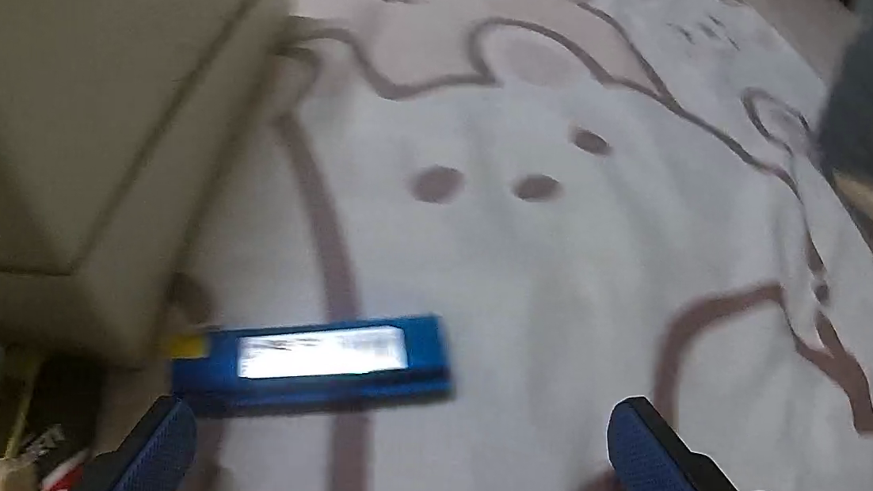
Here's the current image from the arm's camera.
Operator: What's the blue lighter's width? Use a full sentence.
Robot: In reality, the blue lighter is 2.4 cm wide.
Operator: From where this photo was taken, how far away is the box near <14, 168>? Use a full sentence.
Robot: The picture puts the box near <14, 168> at a depth of 7.5 cm.
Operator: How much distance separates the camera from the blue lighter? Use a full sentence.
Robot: The blue lighter sits 13.0 cm from the camera.
